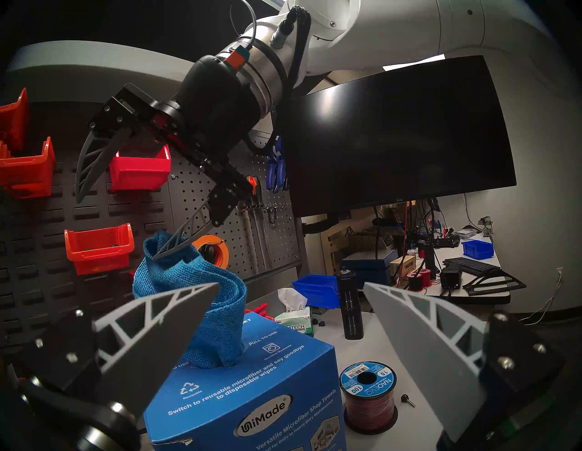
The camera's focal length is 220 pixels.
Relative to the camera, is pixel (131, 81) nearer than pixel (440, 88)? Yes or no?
No
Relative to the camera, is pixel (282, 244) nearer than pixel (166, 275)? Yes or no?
No
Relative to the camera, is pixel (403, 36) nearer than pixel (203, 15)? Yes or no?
Yes
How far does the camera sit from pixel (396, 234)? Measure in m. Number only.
1.323
